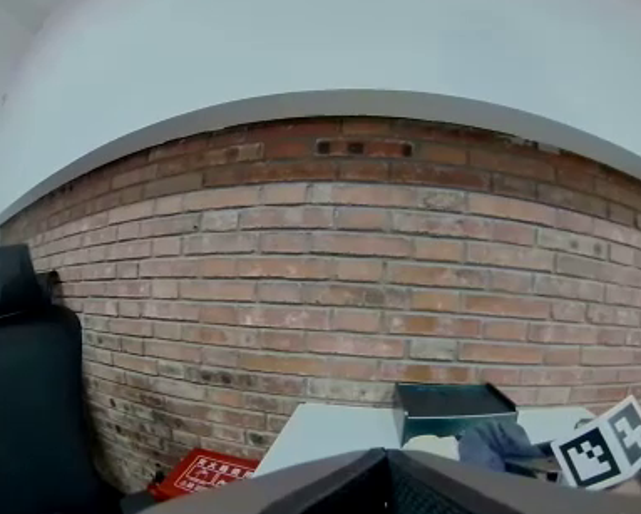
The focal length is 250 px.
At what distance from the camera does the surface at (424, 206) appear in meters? approximately 0.555 m
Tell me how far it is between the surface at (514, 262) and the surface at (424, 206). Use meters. approximately 0.253 m
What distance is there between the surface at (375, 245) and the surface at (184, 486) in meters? approximately 0.806 m
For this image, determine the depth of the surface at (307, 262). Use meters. approximately 0.611 m
